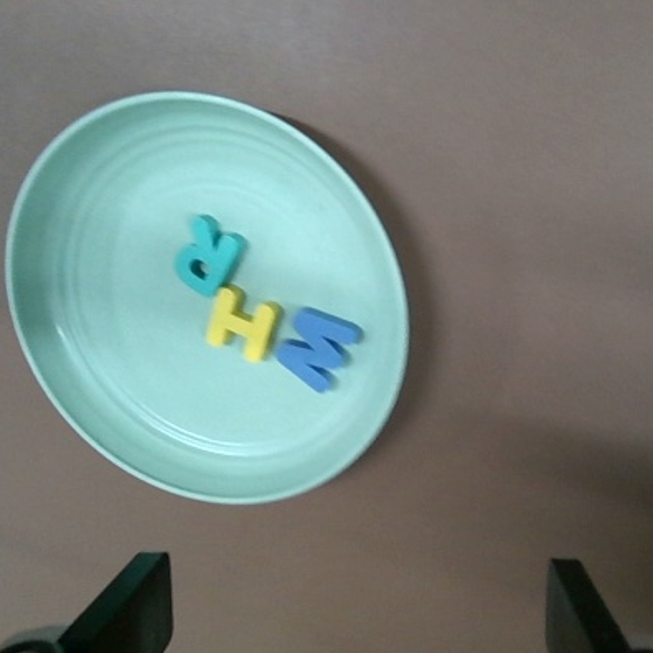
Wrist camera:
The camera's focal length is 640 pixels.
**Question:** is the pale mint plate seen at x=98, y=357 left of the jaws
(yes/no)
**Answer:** Yes.

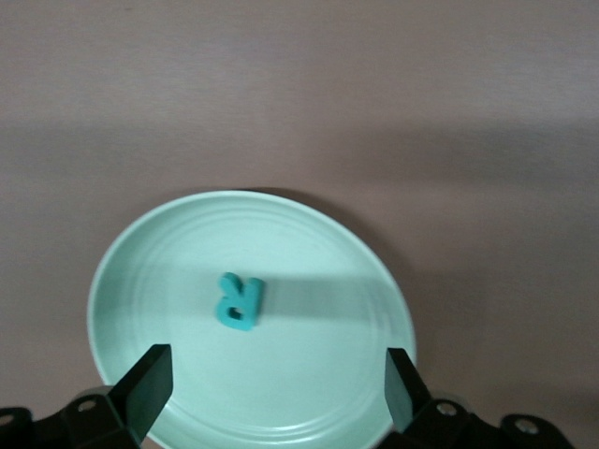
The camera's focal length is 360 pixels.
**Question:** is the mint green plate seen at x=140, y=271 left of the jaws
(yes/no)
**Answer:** Yes.

